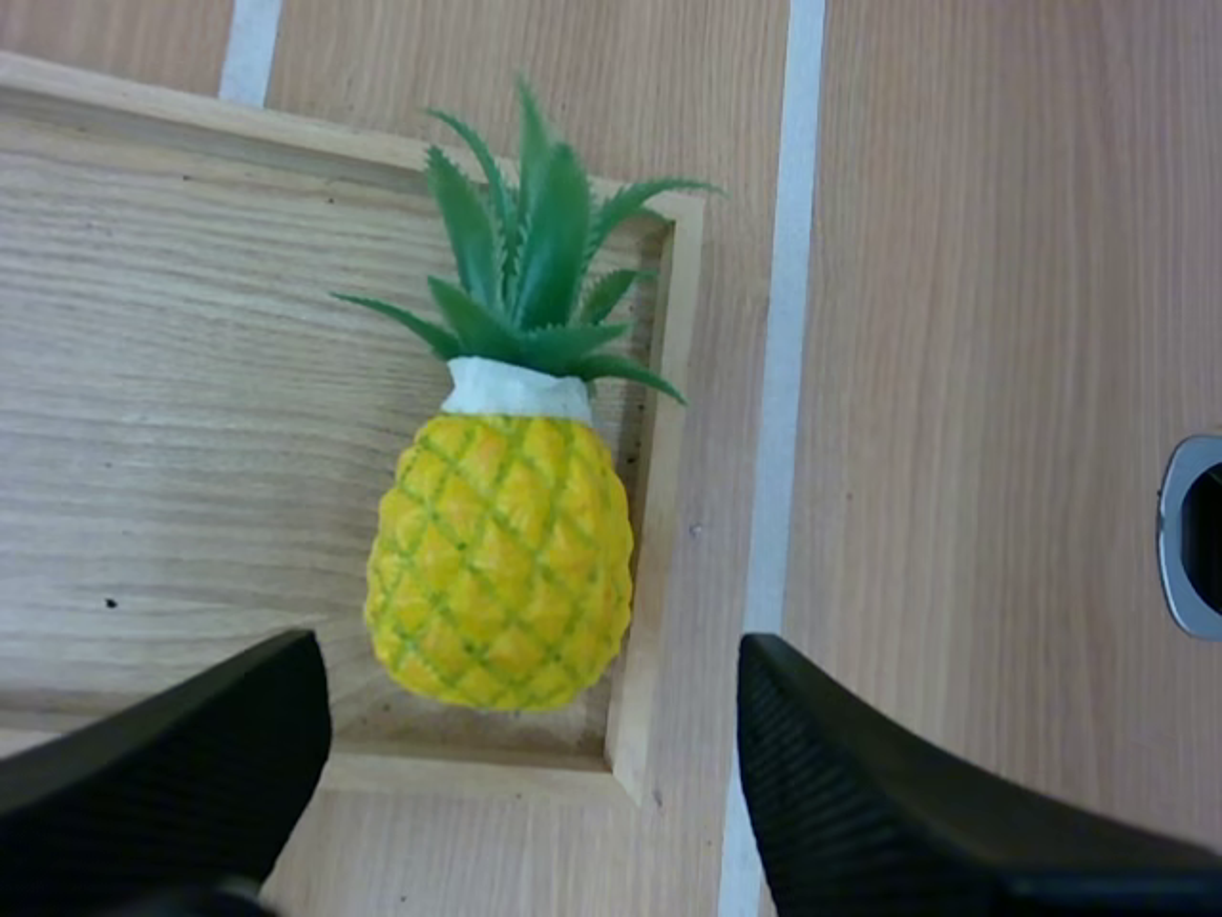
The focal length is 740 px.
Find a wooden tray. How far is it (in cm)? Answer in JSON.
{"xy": [210, 419], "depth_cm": 18.7}
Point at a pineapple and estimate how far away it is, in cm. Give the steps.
Location: (499, 602)
Edge pixels: (465, 704), (539, 109)
Apparent size = sqrt((539 - 465)**2 + (704 - 109)**2) = 600 px
Physical size ~ 12.1 cm
Distance = focal length * physical size / apparent size = 740 * 12.1 / 600 = 14.9 cm
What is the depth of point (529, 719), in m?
0.193
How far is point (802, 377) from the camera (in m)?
0.226
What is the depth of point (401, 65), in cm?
21.3
